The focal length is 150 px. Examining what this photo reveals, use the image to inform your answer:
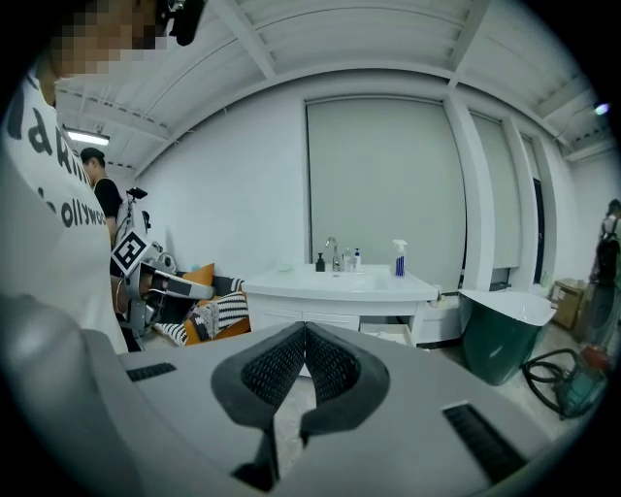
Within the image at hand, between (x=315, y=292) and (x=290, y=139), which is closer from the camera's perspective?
(x=315, y=292)

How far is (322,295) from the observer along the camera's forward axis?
0.668m

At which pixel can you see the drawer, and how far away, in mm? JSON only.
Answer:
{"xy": [394, 336], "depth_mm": 640}

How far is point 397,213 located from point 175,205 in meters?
2.757

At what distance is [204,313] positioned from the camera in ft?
2.843

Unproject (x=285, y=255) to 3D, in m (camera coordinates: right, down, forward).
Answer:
(-0.192, 0.026, 1.241)

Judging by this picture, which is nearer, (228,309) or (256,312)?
(256,312)

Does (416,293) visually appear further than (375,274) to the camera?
No

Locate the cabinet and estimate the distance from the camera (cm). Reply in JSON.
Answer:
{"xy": [330, 318], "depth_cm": 70.9}

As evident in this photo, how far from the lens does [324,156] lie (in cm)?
122.5

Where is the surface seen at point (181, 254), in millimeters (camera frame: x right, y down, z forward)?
(-1743, 27, 1658)

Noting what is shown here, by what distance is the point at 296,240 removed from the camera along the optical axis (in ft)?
3.943

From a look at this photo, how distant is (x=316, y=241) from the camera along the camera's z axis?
4.378ft

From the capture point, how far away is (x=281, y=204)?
47.25 inches

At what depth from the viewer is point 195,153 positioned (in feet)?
4.784

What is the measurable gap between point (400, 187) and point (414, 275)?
2.602ft

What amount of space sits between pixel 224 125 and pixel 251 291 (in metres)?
1.958

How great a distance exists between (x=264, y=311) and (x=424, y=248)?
4.539ft

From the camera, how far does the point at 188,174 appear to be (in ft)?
4.966
